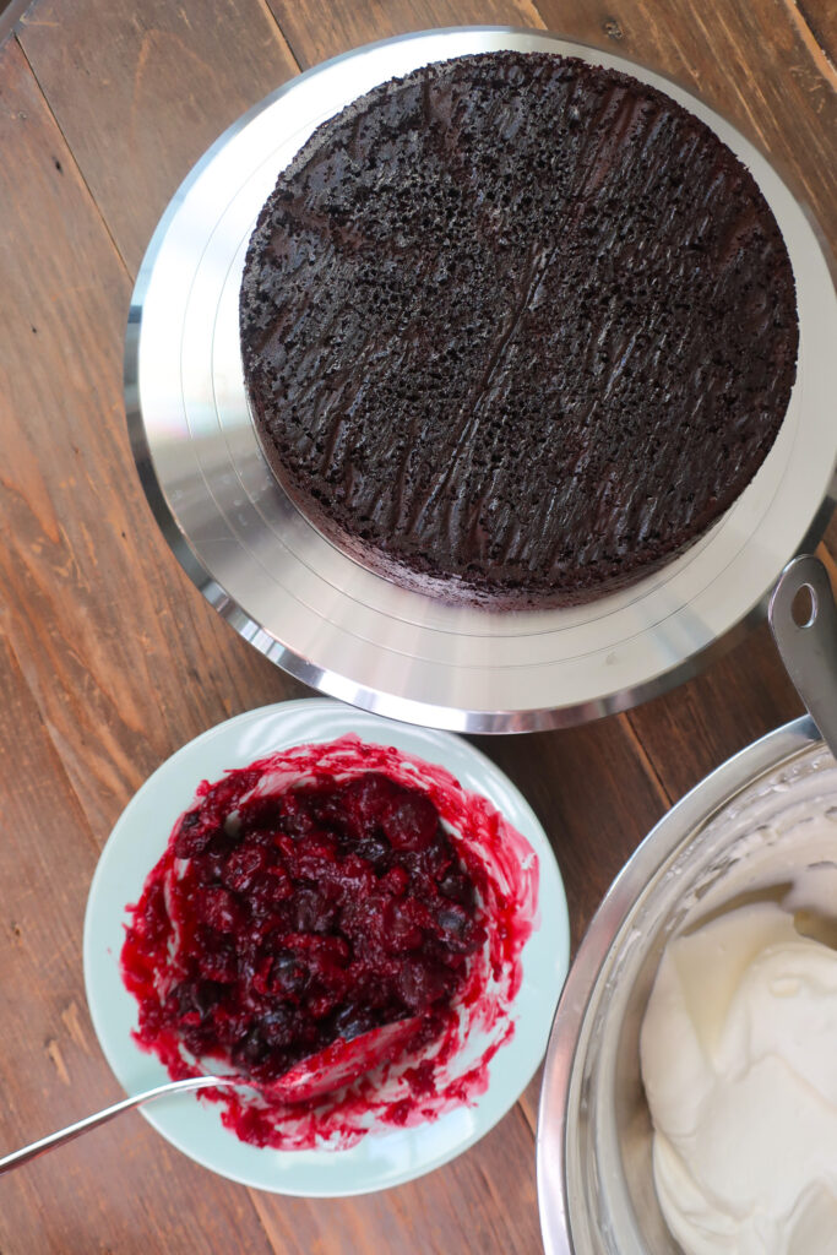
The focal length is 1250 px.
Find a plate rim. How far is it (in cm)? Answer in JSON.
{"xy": [351, 1157], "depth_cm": 53.6}
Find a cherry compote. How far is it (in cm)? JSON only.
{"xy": [332, 938], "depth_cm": 54.0}
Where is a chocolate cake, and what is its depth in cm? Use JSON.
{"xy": [516, 330], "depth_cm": 44.2}
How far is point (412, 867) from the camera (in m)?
0.546
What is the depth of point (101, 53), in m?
0.551
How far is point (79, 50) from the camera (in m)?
0.551
